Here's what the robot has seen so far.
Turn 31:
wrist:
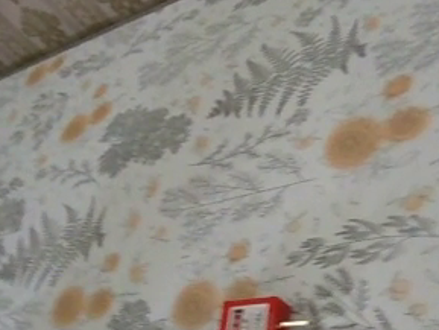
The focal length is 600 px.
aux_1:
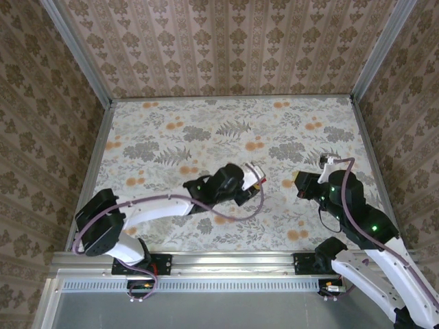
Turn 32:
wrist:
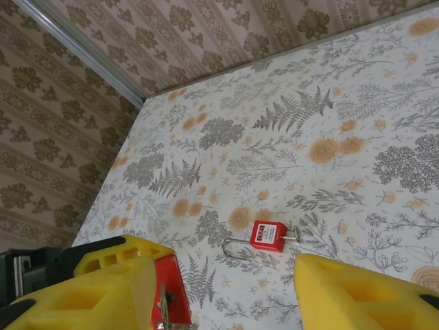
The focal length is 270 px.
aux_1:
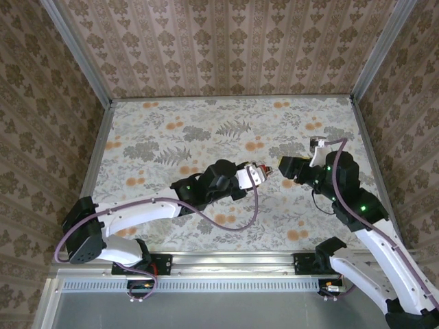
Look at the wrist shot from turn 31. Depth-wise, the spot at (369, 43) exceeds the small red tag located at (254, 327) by 11.7 cm.
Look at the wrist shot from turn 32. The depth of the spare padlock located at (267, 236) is 38.0 cm.
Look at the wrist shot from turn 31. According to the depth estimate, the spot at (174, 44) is 67.6 cm from the camera.
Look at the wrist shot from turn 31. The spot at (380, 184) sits 41.5 cm from the camera.
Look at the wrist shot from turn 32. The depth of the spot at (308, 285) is 8.0 cm.
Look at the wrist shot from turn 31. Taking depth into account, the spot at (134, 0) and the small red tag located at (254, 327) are 53.7 cm apart.
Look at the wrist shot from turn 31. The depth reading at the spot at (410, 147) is 41.8 cm.
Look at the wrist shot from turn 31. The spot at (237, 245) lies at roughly 46.0 cm from the camera.
